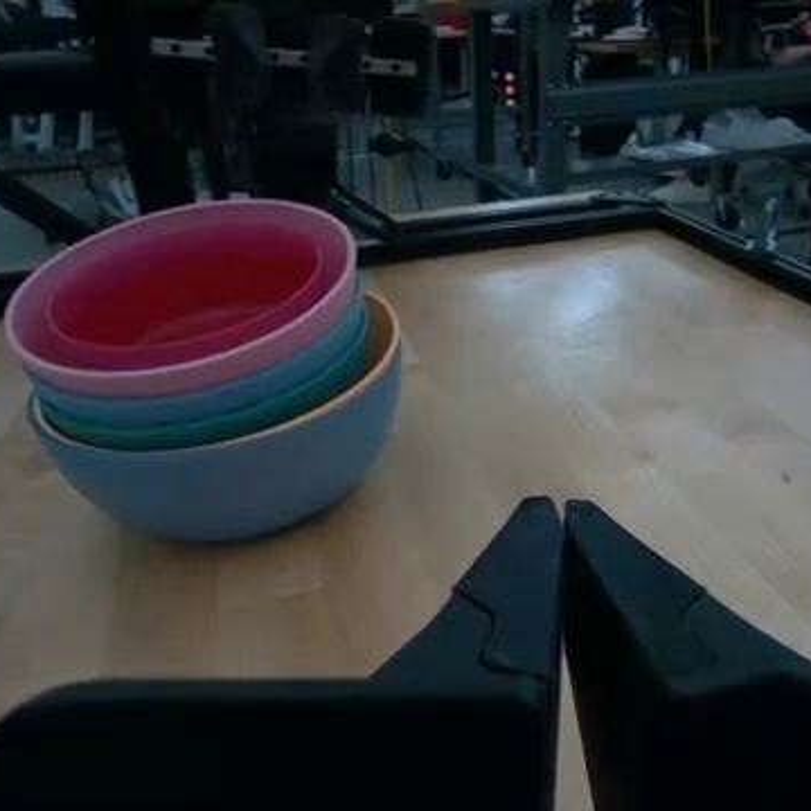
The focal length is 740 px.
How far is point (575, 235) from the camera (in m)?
0.75
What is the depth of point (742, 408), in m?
0.44
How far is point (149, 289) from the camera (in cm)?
36.8
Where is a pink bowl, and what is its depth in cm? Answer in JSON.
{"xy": [145, 235], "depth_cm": 36.5}
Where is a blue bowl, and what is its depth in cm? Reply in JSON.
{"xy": [109, 413], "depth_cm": 28.4}
